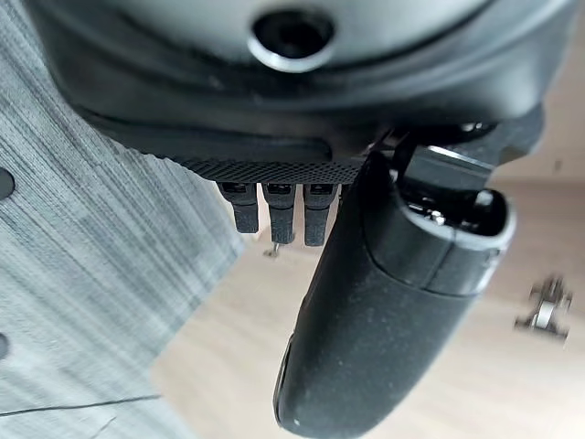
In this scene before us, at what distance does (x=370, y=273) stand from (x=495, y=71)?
3.8 centimetres

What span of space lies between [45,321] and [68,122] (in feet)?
1.219

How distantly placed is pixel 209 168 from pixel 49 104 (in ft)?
1.923

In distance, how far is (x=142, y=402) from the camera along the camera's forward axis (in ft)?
2.246

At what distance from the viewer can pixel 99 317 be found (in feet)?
1.909

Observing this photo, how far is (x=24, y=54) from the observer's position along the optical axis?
0.430 m

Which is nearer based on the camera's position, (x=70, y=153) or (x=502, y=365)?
(x=502, y=365)

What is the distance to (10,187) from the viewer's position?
1.479 feet

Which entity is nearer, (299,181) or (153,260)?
(299,181)

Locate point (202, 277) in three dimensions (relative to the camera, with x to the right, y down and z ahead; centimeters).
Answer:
(-28.1, 12.7, 74.9)

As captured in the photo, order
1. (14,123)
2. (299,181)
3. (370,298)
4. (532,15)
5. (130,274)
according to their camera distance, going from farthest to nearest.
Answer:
(130,274) > (14,123) > (299,181) > (370,298) > (532,15)

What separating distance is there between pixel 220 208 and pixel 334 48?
747 mm

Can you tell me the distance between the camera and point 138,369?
2.176 ft

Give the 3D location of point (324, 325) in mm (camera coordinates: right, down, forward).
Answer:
(4, 21, 62)

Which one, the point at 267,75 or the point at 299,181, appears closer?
the point at 267,75

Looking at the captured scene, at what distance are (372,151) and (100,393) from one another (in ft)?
2.671

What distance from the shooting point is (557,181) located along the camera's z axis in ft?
1.525

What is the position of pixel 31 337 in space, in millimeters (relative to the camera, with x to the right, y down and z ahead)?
(-508, 199, 504)

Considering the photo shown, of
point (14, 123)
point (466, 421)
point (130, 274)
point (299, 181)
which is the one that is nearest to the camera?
point (299, 181)

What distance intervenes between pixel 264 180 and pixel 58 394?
0.748 metres

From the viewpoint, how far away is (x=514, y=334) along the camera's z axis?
35.2 centimetres

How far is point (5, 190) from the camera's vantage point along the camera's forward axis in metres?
0.447

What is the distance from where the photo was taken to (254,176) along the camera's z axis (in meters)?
0.095
